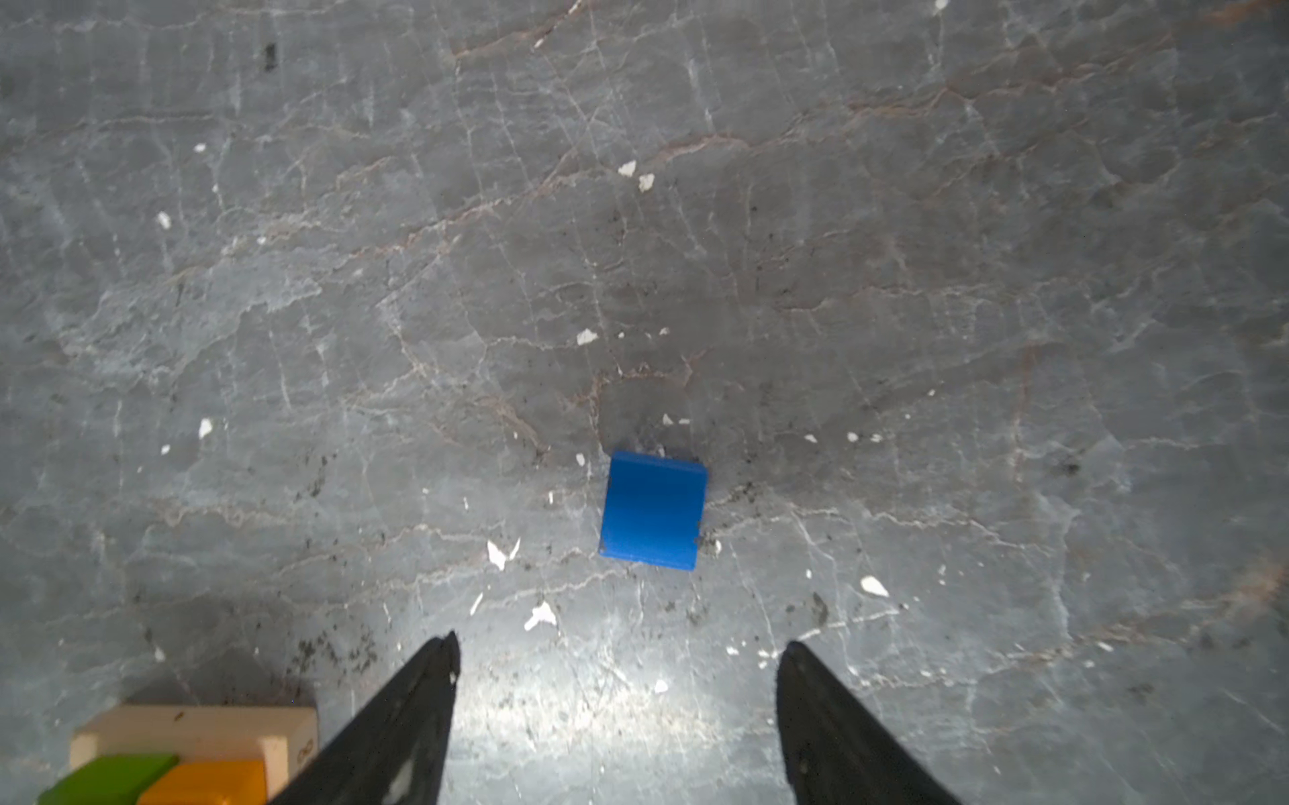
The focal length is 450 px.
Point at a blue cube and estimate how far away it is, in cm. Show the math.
Position in the image: (655, 496)
Opposite edges: (646, 562), (661, 458)
Apparent span = √((661 − 646)² + (562 − 458)²) = 105 px
Actual span ≈ 3.0 cm
Distance from the camera = focal length × actual span / apparent span = 450 × 3.0 / 105 = 12.9 cm
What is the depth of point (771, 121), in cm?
14.8
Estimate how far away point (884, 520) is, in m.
0.149
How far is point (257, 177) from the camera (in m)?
0.156
